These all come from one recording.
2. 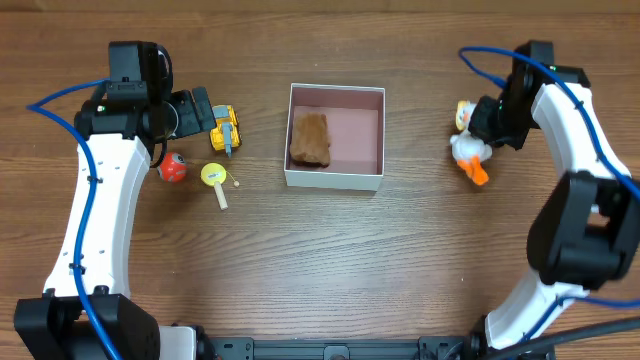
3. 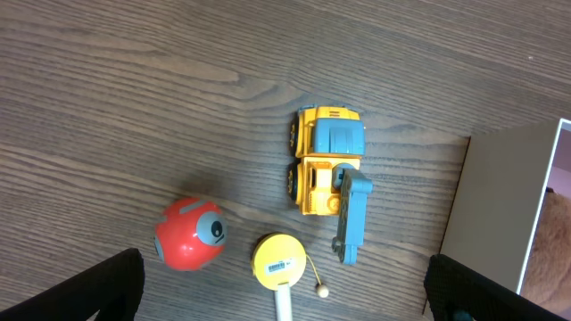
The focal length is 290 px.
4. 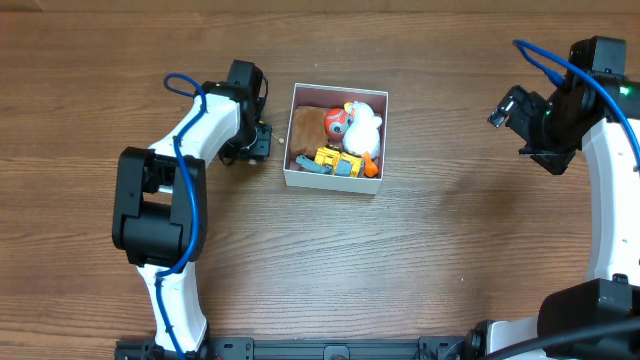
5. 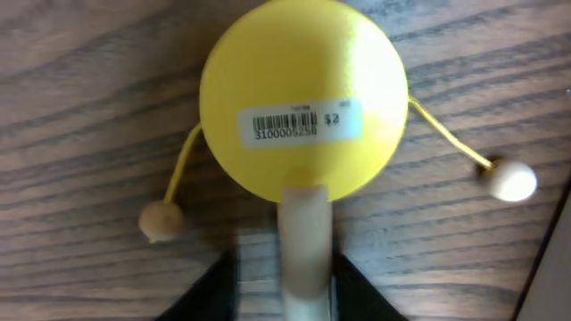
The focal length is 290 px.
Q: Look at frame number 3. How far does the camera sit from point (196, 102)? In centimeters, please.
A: 28.0 cm
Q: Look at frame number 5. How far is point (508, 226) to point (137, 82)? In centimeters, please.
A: 12.2 cm
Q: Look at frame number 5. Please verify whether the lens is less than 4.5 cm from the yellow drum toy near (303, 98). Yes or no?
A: No
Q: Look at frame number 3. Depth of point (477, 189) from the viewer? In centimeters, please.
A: 27.2 cm
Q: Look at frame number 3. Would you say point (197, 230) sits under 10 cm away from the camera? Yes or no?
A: No
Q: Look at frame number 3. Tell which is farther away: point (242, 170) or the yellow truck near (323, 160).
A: Point (242, 170)
